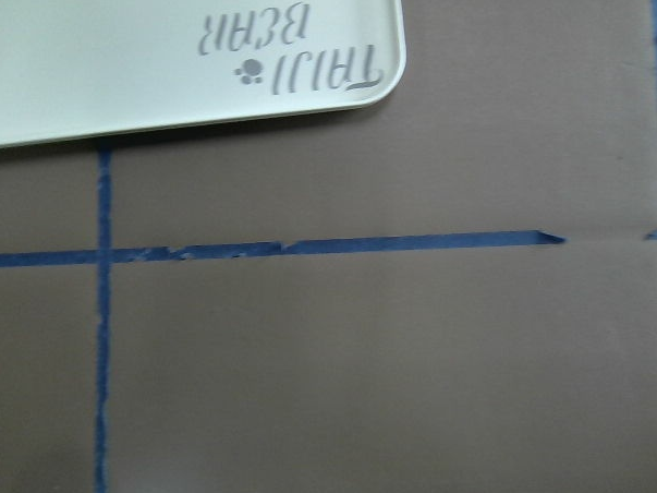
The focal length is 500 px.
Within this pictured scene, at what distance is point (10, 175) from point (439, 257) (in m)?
0.319

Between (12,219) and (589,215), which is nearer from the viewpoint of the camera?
(589,215)

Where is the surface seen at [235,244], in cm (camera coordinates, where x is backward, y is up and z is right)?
(-35.8, 0.1, -6.6)

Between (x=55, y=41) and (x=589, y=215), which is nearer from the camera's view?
(x=589, y=215)

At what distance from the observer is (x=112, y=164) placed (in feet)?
1.208

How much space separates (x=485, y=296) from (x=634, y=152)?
14.4 cm

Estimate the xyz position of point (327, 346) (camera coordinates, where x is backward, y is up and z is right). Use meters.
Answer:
(-0.348, -0.069, -0.001)

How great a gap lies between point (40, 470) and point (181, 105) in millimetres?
277

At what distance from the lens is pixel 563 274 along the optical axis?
34.3 centimetres

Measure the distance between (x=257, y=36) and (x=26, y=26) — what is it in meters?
0.178

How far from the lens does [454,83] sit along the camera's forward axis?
0.360m

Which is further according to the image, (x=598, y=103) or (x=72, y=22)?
(x=72, y=22)

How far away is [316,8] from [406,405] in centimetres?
29.0

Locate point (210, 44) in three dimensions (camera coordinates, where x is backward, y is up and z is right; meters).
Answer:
(-0.371, 0.148, -0.086)

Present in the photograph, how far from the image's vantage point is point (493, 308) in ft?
1.129

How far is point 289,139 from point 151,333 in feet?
0.554

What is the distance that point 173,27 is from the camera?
0.374 meters

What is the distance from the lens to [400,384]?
34.3 centimetres

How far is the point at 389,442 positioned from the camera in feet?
1.116

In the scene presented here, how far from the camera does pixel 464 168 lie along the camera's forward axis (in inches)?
13.93

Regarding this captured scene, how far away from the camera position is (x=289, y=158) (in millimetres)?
361
